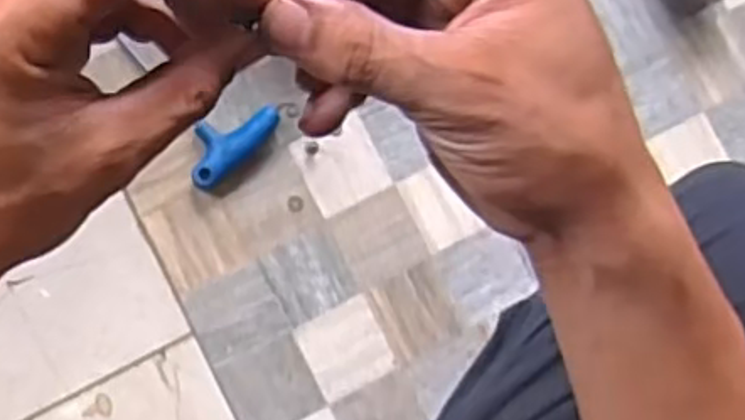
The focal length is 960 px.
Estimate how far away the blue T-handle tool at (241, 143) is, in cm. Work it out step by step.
Edges: (191, 180), (278, 108)
True span across the view ≈ 9.0 cm
Span in the image = √((278 - 191)² + (180 - 108)²) = 113 px
Distance = focal length · true span / span in the image = 960 · 9.0 / 113 = 76.5 cm
